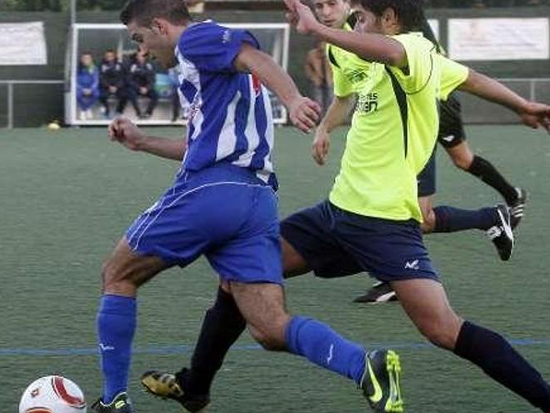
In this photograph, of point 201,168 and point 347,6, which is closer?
point 201,168

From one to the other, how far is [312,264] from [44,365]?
180 cm

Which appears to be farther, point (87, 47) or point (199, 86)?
point (87, 47)

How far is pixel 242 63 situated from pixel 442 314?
1188mm

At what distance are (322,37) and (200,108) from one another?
1.79 feet

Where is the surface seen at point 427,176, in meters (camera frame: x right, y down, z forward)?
(0.79, -0.16, 14.78)

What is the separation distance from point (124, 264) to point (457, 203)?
593 inches

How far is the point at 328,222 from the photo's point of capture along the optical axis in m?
10.7

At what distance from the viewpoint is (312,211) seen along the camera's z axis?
10.9 metres

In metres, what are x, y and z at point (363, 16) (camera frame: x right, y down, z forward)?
(0.32, -0.69, 10.36)

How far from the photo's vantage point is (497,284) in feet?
54.1

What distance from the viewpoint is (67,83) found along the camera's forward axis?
1855 inches

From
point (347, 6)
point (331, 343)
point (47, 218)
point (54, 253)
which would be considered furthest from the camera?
point (47, 218)

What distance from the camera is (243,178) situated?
9.89 m

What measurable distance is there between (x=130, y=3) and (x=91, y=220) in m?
12.0

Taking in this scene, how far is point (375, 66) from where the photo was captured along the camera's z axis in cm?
1075

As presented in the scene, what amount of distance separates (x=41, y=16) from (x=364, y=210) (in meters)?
38.3

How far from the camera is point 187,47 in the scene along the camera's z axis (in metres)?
9.64

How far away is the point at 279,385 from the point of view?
1147 centimetres

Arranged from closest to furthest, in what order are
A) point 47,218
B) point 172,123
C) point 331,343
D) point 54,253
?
point 331,343
point 54,253
point 47,218
point 172,123

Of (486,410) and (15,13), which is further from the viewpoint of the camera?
(15,13)

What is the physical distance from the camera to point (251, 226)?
32.3 feet

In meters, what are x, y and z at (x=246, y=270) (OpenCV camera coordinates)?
(-0.10, 0.22, 9.74)
